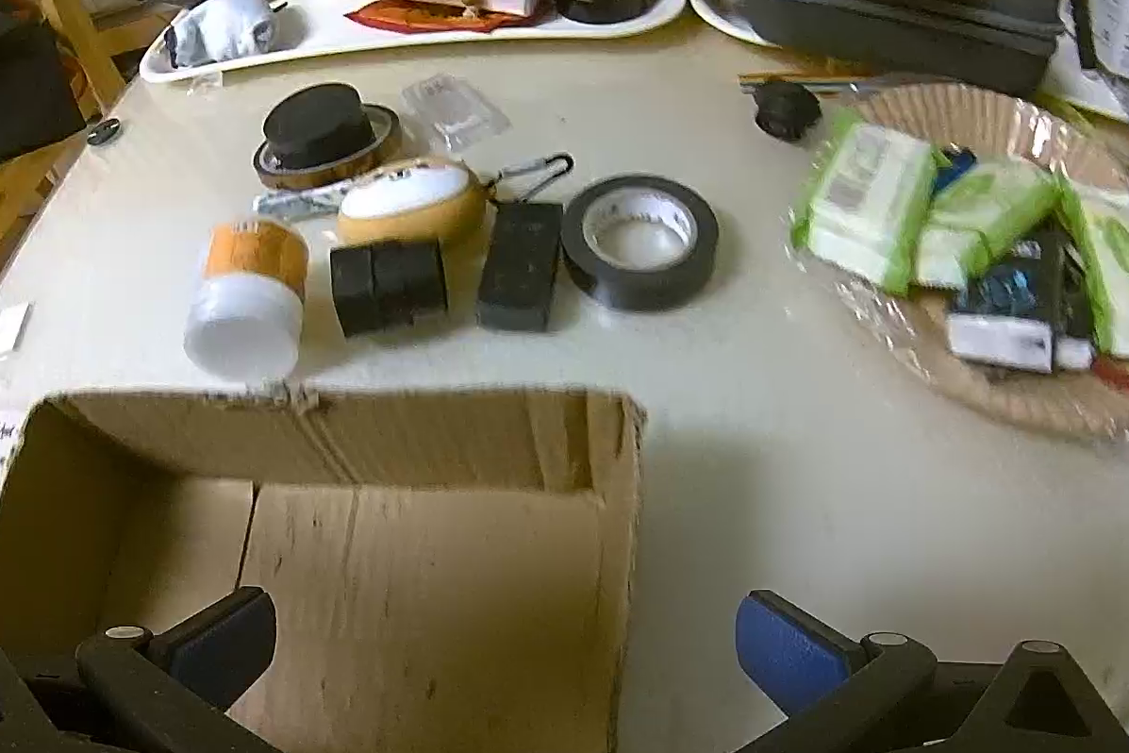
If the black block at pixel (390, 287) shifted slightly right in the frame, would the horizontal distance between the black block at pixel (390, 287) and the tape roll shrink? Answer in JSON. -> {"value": "yes"}
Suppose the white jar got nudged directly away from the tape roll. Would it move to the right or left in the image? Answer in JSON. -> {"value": "left"}
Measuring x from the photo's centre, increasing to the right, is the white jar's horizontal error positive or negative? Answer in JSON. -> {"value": "negative"}
